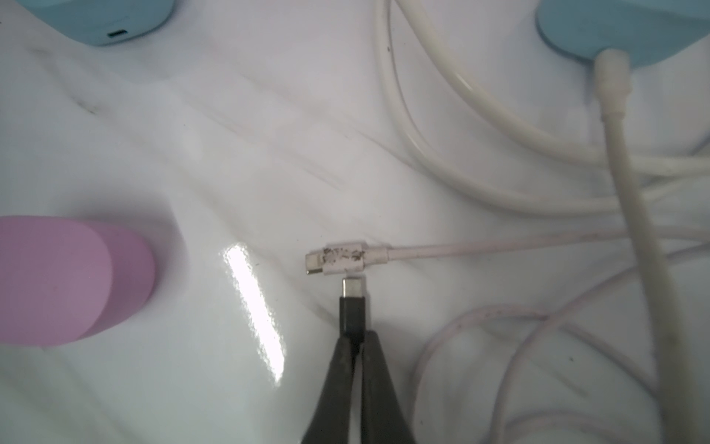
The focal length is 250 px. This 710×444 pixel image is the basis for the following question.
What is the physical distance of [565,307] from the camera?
0.10 m

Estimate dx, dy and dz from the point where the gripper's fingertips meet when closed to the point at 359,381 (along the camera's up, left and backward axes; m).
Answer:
(-0.010, -0.004, -0.001)

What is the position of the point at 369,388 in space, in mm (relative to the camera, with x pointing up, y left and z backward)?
(-45, -6, -69)

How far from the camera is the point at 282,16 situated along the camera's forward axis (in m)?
0.12

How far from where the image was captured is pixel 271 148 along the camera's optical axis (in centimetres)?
10.8

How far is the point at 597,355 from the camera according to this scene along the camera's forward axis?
95mm

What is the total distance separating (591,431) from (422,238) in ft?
0.29

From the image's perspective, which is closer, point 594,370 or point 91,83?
point 594,370

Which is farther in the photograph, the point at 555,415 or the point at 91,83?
the point at 91,83

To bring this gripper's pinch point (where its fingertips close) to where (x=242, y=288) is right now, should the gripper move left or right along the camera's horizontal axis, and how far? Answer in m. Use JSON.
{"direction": "left", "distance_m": 0.043}

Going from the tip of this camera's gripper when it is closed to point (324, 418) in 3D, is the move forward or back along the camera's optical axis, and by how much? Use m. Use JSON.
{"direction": "back", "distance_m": 0.035}

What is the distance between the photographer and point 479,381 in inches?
3.75

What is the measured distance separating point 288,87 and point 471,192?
90 mm

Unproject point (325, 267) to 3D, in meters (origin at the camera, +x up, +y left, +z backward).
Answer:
(-0.021, 0.009, -0.100)

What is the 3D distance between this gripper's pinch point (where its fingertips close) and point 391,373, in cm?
1.9

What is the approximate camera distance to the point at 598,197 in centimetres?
10.0

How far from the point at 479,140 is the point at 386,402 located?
0.318ft

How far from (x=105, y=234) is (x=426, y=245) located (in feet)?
0.39

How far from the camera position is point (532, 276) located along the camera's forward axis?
99 millimetres

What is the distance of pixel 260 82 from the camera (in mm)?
112

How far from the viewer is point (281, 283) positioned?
0.10 meters

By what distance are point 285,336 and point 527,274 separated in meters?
0.10

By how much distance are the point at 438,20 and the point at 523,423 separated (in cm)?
15.8

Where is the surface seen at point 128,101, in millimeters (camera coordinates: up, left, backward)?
(47, 99, -113)
